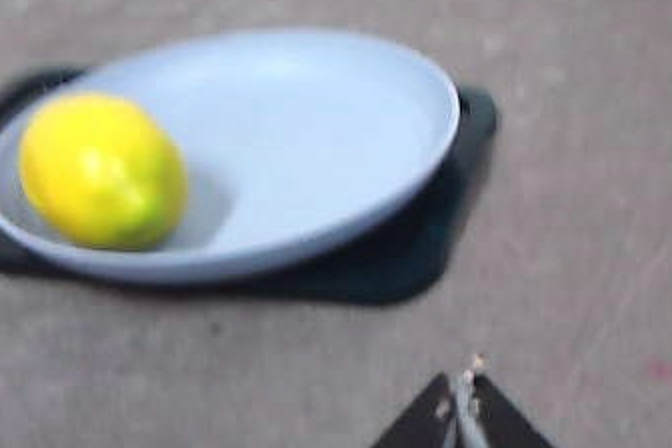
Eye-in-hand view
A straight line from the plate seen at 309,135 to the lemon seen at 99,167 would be 11.8 centimetres long.
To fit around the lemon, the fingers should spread 6.5 centimetres.
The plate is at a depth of 42.4 centimetres.
